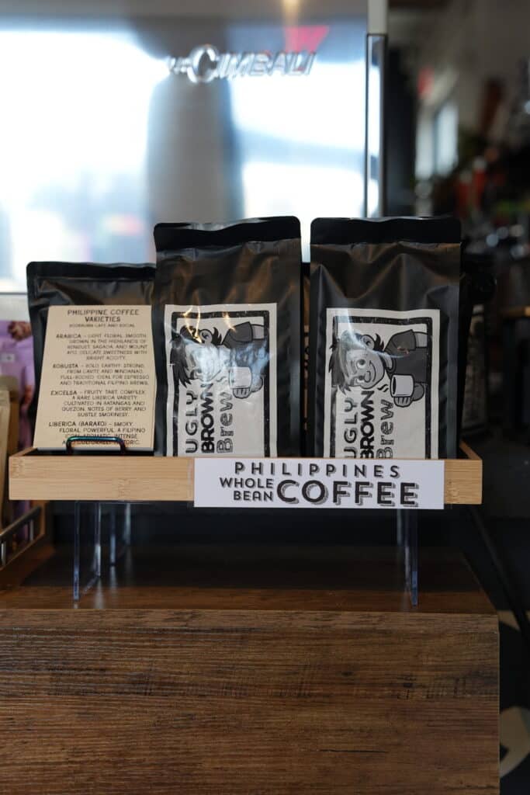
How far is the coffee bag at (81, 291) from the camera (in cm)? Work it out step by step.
Opposite edges: (33, 261), (33, 423)
True size ≈ 16.2 cm
Apparent size = 423 - 261 = 162 px
Focal length ≈ 1260 px
Depth = focal length × true size / apparent size = 1260 × 16.2 / 162 = 126.0 cm
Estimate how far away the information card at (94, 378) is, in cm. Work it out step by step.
Opposite edges: (94, 305), (94, 450)
True size ≈ 13.5 cm
Apparent size = 450 - 305 = 145 px
Depth = focal length × true size / apparent size = 1260 × 13.5 / 145 = 117.3 cm
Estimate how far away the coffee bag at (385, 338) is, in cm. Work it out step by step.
Opposite edges: (388, 217), (384, 458)
True size ≈ 22.0 cm
Apparent size = √((388 - 384)² + (458 - 217)²) = 241 px
Depth = focal length × true size / apparent size = 1260 × 22.0 / 241 = 115.0 cm
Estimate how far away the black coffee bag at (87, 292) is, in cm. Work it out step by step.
Opposite edges: (34, 262), (34, 419)
True size ≈ 15.8 cm
Apparent size = 419 - 262 = 157 px
Depth = focal length × true size / apparent size = 1260 × 15.8 / 157 = 126.8 cm
